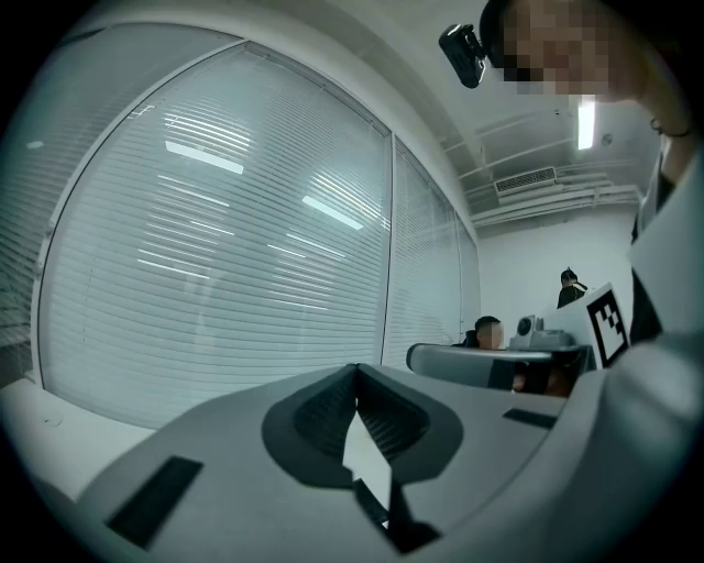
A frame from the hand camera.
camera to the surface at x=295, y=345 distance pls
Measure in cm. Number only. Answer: 42.3
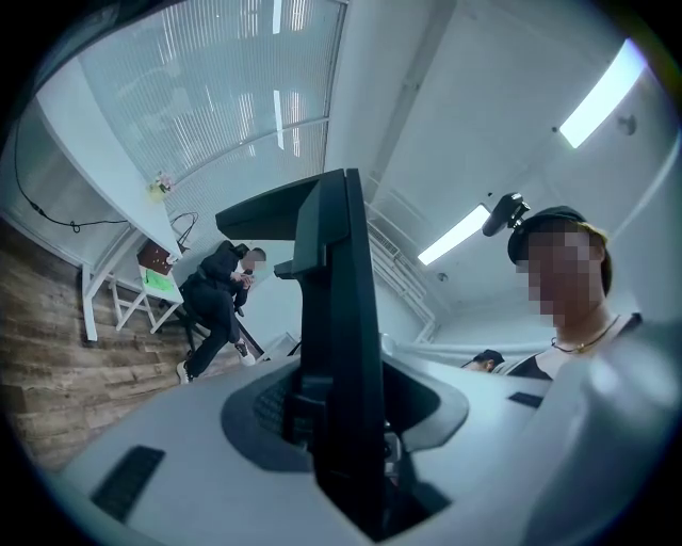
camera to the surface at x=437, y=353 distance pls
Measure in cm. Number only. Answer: 211.5
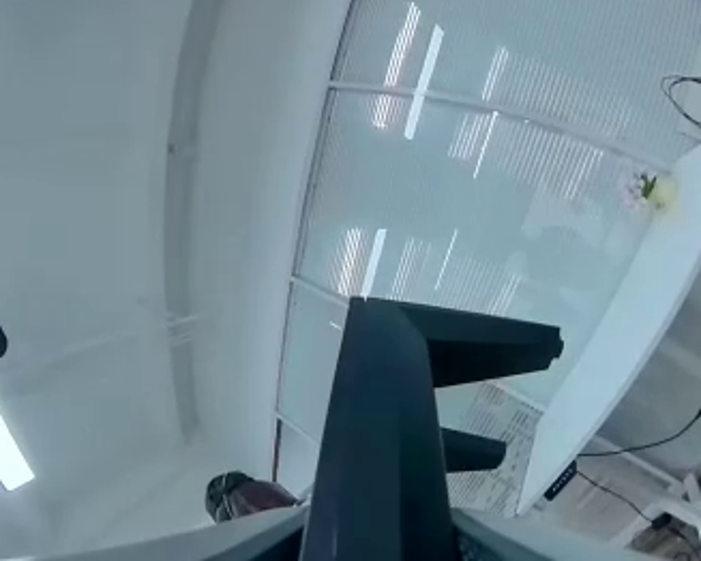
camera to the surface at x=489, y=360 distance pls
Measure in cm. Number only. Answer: 17.1
